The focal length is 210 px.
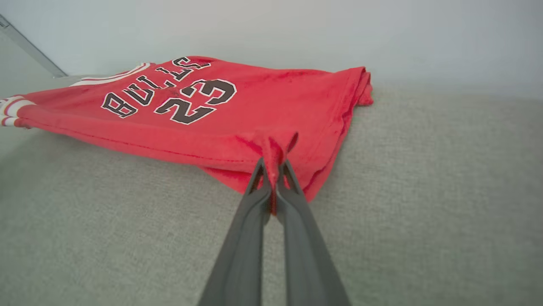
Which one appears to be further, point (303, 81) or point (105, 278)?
point (303, 81)

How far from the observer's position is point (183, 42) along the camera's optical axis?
0.437m

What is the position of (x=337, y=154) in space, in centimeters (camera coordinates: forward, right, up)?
(19.8, 6.4, -0.5)

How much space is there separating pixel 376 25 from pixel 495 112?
8.00 inches

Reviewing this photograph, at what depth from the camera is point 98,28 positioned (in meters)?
0.467

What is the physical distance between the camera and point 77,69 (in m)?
0.621

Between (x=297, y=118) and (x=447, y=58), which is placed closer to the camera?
(x=297, y=118)

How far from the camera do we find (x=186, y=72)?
0.319 m

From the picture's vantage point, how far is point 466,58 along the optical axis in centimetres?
32.0

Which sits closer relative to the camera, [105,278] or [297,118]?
[105,278]

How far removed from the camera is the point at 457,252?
136 mm

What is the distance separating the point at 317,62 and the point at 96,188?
15.32 inches

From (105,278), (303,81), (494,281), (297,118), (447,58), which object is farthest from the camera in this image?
(447,58)

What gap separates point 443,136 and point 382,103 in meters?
0.071

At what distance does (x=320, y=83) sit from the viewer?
0.845 feet

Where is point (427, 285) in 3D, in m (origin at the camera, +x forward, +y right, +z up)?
(0.127, 0.101, -0.088)

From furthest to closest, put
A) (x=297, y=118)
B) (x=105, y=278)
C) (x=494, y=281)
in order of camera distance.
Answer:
1. (x=297, y=118)
2. (x=105, y=278)
3. (x=494, y=281)

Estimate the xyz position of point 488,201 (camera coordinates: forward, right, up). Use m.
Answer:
(0.154, 0.171, -0.041)

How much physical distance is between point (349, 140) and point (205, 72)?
0.237 m

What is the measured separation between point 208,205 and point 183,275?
5.5cm

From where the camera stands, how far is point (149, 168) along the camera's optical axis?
0.217 m

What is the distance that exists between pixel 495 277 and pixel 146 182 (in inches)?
11.37

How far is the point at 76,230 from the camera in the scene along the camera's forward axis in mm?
184
